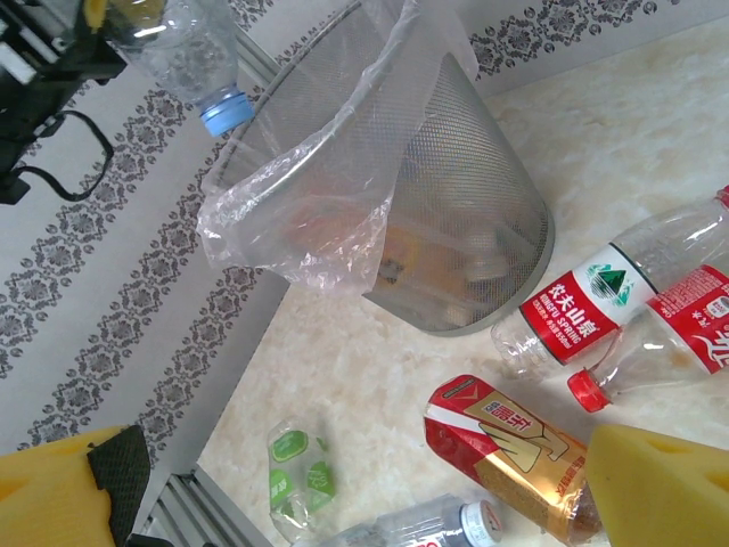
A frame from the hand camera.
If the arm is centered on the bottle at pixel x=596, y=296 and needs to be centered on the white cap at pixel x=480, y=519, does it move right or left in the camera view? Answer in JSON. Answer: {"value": "left"}
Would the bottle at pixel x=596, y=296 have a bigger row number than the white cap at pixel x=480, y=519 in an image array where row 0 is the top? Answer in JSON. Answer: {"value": "no"}
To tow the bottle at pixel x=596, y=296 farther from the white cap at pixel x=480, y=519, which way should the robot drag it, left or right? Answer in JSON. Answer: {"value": "right"}
